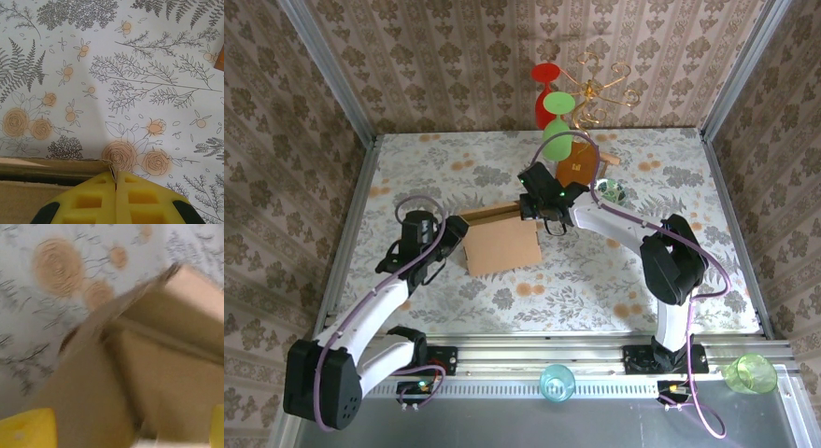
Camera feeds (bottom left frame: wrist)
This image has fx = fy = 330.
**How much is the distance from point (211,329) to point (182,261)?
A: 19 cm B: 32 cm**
A

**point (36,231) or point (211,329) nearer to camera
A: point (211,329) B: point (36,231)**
A

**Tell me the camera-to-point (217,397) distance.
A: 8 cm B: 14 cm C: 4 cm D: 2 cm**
B

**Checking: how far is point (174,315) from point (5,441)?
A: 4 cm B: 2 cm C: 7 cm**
C

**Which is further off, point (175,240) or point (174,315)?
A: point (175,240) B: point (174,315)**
A

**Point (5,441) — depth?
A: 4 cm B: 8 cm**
B

